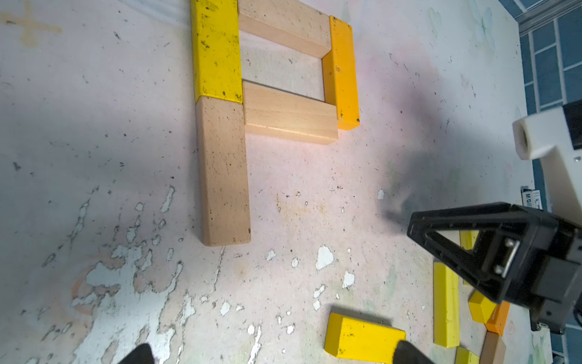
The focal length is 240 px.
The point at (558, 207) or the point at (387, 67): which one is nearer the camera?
the point at (558, 207)
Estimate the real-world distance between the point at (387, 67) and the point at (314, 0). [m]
around 0.111 m
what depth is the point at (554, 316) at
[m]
around 0.168 m
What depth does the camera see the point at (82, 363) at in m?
around 0.108 m
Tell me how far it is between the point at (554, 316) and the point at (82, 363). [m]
around 0.286 m
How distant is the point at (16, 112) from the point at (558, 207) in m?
around 0.332 m
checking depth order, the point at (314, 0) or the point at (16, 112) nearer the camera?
the point at (16, 112)
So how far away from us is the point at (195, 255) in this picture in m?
around 0.148 m
